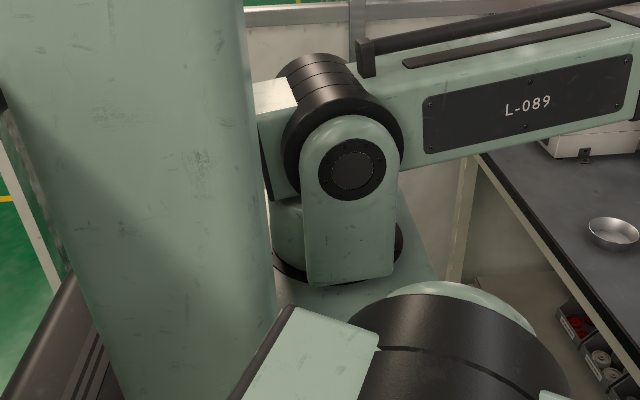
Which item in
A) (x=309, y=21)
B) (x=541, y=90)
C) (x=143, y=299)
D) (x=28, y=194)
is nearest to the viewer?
(x=143, y=299)

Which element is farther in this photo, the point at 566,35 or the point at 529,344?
the point at 566,35

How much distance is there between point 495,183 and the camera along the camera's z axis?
1237 millimetres

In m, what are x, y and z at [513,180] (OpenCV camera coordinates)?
(0.440, -0.044, 1.132)

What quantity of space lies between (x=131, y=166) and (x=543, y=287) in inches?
67.33

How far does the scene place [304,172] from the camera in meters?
0.385

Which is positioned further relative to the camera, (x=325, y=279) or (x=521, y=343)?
(x=325, y=279)

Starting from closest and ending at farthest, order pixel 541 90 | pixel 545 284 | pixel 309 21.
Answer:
pixel 541 90 < pixel 309 21 < pixel 545 284

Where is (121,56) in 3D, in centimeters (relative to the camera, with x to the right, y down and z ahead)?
(-8.4, -6.1, 21.0)

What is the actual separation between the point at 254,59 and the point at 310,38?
0.522ft

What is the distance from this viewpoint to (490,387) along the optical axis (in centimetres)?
16.6

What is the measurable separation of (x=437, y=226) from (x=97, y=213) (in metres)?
1.514

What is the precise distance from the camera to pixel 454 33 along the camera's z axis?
43.1 centimetres

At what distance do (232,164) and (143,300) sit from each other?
103 millimetres

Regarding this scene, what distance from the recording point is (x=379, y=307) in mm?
208

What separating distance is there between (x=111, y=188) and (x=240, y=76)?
0.084 metres

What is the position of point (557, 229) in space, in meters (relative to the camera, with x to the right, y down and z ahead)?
(0.464, 0.058, 0.972)

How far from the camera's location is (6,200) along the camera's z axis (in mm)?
2690

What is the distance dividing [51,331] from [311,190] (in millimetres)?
253

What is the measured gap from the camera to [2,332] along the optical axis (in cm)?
188.0

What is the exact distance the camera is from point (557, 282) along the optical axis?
170.7 cm

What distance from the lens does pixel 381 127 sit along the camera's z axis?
38.3 centimetres

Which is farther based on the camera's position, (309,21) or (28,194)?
(28,194)
